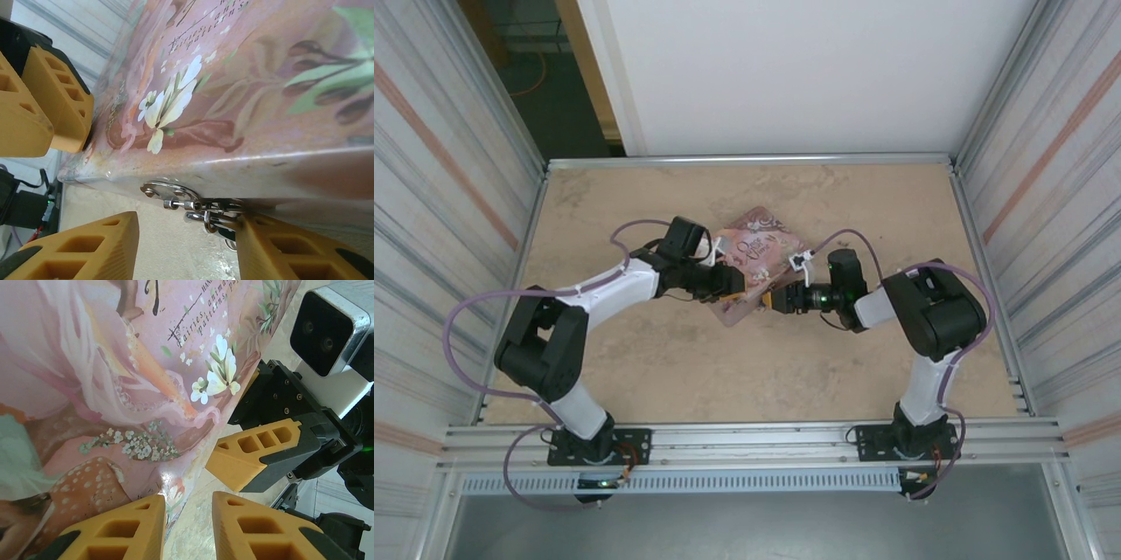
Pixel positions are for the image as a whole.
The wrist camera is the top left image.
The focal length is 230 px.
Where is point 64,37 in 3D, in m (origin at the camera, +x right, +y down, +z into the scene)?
(-0.313, -0.262, 0.594)

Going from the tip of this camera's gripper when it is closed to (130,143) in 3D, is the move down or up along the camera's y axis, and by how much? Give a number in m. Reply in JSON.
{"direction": "up", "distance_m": 0.032}

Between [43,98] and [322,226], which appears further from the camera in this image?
[43,98]

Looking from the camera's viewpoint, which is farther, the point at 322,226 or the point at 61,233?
the point at 322,226

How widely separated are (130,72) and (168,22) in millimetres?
32

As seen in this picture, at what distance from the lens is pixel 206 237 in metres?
0.15

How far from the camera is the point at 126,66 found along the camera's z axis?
0.13 m

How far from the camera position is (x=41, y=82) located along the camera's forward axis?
12.6cm

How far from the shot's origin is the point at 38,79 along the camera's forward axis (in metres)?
0.13

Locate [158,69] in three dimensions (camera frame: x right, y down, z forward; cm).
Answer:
(-1.1, -2.8, 9.3)

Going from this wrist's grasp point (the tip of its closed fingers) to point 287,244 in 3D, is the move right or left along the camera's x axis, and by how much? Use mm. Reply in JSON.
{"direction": "right", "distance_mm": 32}

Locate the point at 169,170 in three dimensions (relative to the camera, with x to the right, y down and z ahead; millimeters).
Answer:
(-4, 8, 60)

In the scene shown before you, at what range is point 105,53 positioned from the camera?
0.64m

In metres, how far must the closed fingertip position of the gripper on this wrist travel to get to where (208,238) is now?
0.06

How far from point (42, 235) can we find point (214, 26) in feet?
1.57

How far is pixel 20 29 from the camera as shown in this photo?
0.429 feet

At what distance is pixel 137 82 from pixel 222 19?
0.167ft

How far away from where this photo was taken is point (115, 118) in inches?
4.19

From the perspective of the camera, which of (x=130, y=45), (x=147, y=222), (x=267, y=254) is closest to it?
(x=267, y=254)

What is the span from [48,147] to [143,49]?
6.6cm

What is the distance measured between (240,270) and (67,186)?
17.67 inches

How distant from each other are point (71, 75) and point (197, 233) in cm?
13.0

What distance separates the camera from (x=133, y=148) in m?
0.08

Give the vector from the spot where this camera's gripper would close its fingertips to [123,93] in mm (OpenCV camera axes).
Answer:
(-32, -57, 21)

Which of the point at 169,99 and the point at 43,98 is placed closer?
the point at 169,99

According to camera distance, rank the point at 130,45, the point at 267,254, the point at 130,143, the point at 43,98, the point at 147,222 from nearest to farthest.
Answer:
the point at 267,254 < the point at 130,143 < the point at 43,98 < the point at 130,45 < the point at 147,222

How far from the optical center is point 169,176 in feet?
0.20
